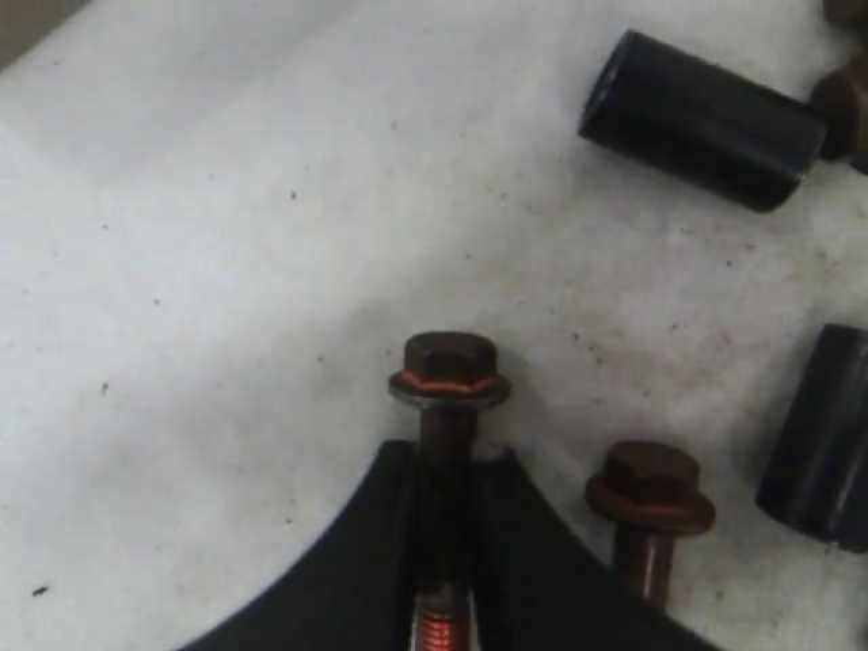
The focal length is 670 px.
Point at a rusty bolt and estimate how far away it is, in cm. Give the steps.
Location: (838, 98)
Edges: (838, 71), (838, 159)
Size in the image = 159 − 71 = 88 px
Actual size ≈ 1.4 cm
Distance from the camera = focal length × actual size / size in the image = 670 × 1.4 / 88 = 10.7 cm
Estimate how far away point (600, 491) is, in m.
0.111
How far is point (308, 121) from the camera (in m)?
0.116
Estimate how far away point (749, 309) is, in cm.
11.5
